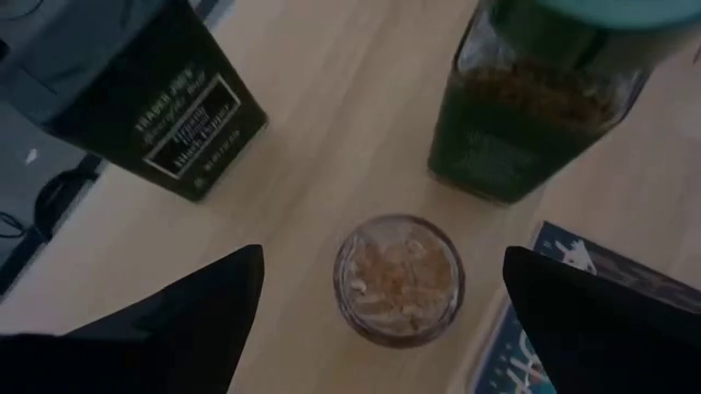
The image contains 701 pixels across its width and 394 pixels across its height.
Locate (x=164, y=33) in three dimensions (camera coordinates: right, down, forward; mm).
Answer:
(-58, -51, 108)

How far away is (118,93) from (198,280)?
2.70 inches

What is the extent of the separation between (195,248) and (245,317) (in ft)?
0.285

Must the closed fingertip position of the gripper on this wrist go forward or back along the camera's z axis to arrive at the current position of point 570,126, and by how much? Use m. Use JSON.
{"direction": "back", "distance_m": 0.024}

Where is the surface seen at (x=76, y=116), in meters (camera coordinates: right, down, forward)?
(-0.080, -0.024, 0.101)

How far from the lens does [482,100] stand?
0.092 metres

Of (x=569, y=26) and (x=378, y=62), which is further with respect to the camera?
(x=378, y=62)

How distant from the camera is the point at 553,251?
28.3 centimetres

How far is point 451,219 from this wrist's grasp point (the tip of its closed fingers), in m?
0.060

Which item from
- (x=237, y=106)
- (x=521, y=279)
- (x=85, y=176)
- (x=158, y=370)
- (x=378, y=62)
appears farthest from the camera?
(x=85, y=176)

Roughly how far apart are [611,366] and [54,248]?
0.736ft

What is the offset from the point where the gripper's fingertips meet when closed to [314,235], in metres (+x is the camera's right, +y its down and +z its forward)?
(-0.027, -0.003, 0.052)

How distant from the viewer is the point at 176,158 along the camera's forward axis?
0.465 feet

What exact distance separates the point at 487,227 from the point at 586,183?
0.203 metres

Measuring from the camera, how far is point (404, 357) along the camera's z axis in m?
0.145

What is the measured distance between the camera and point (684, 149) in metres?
0.299

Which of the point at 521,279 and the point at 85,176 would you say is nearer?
the point at 521,279

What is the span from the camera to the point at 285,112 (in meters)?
0.179

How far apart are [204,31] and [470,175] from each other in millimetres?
109

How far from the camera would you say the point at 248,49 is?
0.624ft

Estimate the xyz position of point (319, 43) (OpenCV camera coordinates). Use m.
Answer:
(-0.018, -0.083, 0.187)

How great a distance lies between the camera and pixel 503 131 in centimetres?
10.0

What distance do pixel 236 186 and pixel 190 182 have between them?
0.84 inches

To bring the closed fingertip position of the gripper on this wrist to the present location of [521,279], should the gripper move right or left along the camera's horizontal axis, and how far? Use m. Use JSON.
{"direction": "right", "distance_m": 0.036}

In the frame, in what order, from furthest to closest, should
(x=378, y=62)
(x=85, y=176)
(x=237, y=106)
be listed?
(x=85, y=176), (x=378, y=62), (x=237, y=106)

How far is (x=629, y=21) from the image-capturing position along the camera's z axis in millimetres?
58

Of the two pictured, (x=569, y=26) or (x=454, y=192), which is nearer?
(x=569, y=26)
